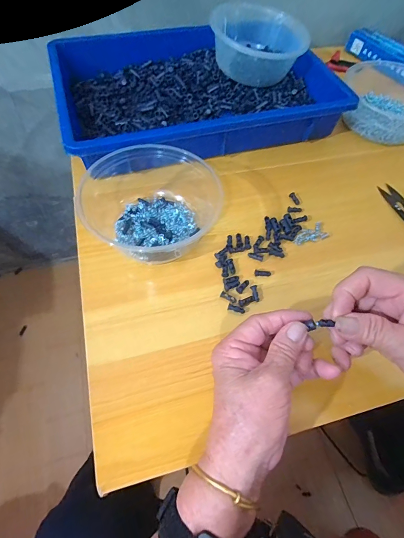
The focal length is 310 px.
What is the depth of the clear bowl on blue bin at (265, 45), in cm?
46.3
